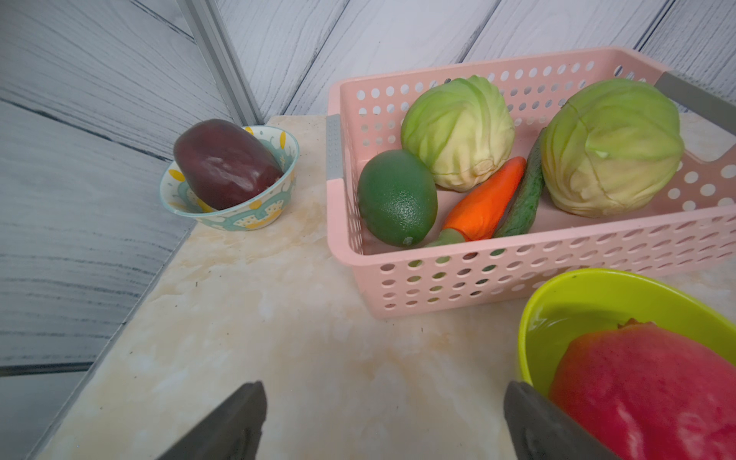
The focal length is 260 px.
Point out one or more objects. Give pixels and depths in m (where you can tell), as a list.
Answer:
- patterned bowl (239, 216): 0.201 m
- green bowl (557, 303)

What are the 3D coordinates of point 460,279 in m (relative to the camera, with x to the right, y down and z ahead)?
(0.048, 0.021, 0.143)

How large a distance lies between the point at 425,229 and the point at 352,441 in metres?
0.131

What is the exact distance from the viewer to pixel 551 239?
4.79 inches

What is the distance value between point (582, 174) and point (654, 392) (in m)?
0.143

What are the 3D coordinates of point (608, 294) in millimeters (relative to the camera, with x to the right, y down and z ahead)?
(131, 28, 144)

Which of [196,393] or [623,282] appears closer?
[623,282]

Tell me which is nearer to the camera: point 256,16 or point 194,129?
point 194,129

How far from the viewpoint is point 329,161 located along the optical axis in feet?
0.554

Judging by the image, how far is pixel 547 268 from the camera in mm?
145

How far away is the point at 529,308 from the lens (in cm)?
13.3

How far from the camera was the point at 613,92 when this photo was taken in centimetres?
18.2

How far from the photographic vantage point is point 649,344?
10.9 centimetres

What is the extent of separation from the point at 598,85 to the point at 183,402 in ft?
1.176

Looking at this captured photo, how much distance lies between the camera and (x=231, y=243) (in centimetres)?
23.7

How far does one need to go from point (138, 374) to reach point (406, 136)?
0.262 meters

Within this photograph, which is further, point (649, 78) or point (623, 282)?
point (649, 78)

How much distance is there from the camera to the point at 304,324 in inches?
7.35
